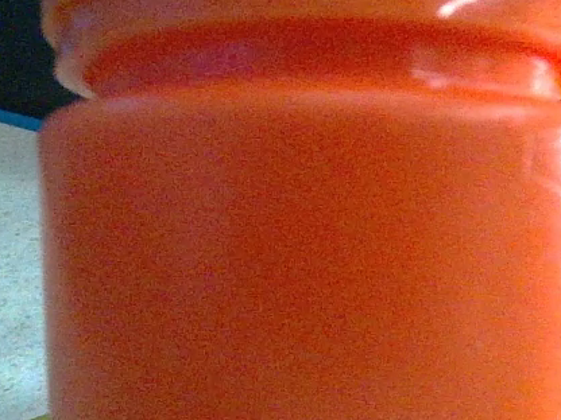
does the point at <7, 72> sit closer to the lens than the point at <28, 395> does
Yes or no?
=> No
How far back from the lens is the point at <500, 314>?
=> About 4.4 centimeters
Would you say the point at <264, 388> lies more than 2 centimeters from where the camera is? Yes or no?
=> Yes
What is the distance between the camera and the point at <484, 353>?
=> About 4.4 centimeters
